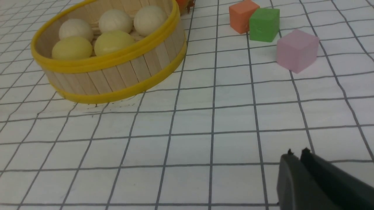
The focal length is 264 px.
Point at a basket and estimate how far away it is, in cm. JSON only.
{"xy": [117, 74], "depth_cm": 33.1}
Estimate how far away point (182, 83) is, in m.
0.347
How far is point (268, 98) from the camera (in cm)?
29.9
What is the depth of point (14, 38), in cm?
57.0
